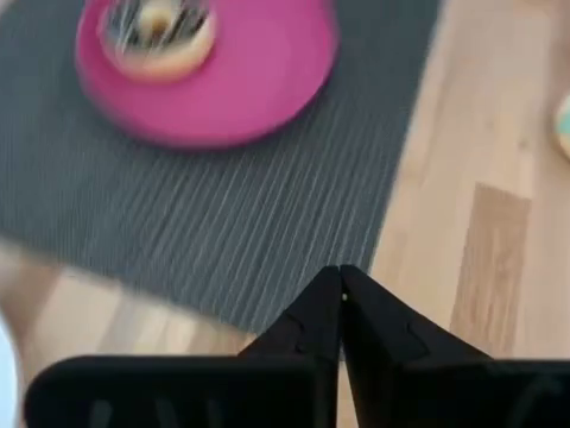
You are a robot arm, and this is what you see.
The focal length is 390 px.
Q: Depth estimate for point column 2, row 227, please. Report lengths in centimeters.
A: approximately 27.1cm
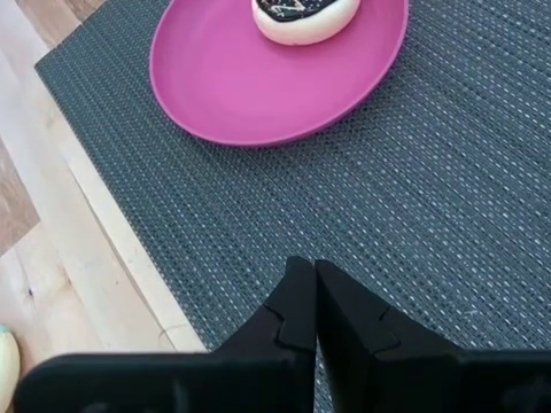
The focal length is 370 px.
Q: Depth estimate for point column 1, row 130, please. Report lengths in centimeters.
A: approximately 36.3cm
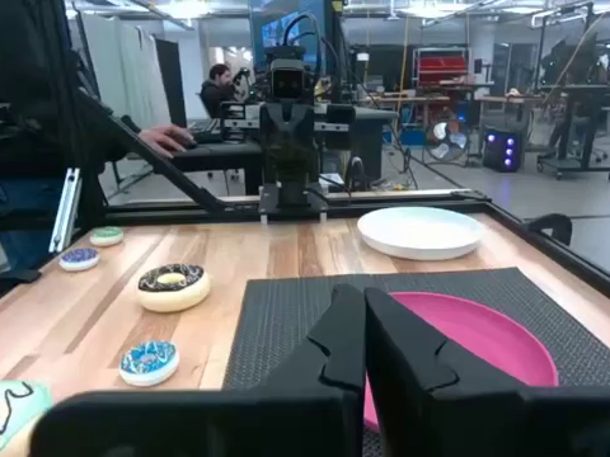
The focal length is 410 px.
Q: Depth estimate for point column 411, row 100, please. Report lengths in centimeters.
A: approximately 347.2cm
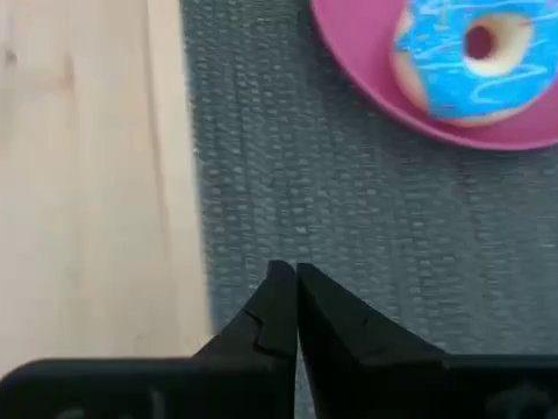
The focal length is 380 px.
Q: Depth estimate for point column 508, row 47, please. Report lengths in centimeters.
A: approximately 19.0cm
